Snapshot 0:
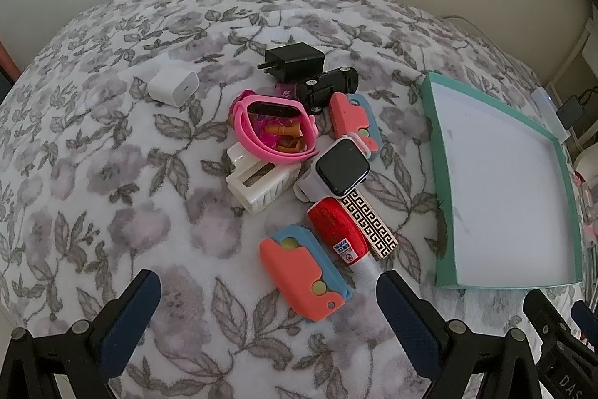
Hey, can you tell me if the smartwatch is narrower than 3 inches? Yep.
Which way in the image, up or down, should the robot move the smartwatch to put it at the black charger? Up.
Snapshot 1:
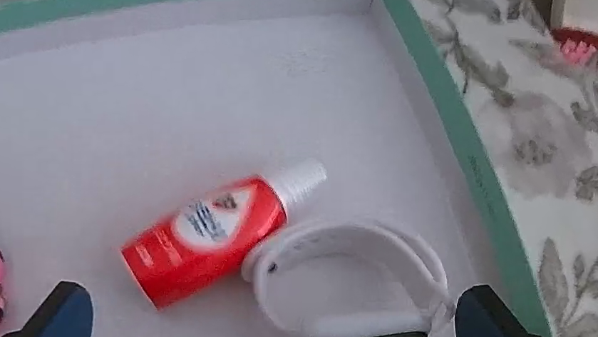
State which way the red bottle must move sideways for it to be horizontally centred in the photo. Right.
